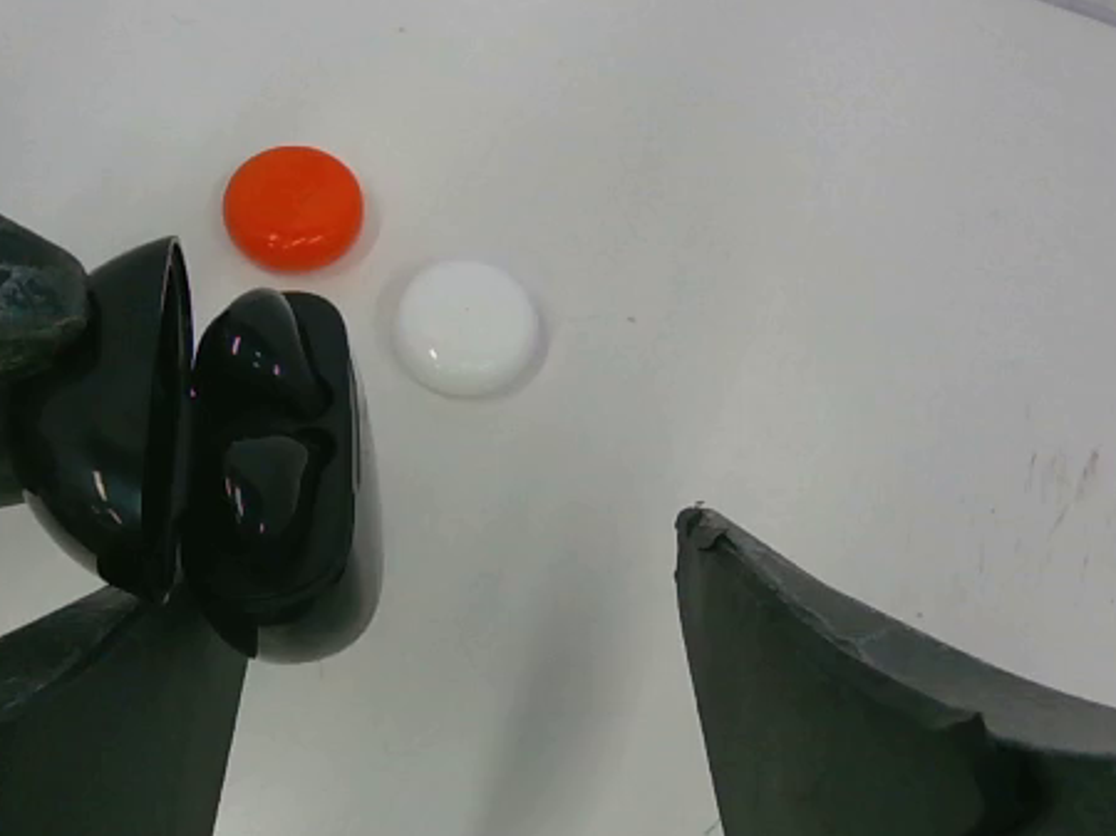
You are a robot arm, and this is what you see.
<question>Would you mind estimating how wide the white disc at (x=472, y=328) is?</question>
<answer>5.1 centimeters</answer>
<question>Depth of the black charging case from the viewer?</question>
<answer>10.6 centimeters</answer>
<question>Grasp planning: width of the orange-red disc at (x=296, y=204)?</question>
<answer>4.8 centimeters</answer>
